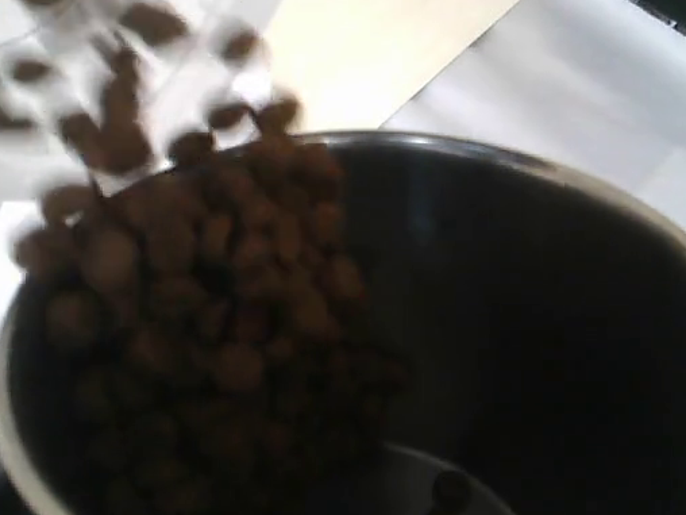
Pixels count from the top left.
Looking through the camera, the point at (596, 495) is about 10.0 cm away.
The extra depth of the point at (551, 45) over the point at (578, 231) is 60.0 cm.
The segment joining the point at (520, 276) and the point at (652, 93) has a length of 64.4 cm.
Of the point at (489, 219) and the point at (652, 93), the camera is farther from the point at (652, 93).
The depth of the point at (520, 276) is 12.1 cm.
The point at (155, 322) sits 10.6 cm from the camera.
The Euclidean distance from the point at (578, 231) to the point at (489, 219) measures 1.6 cm.
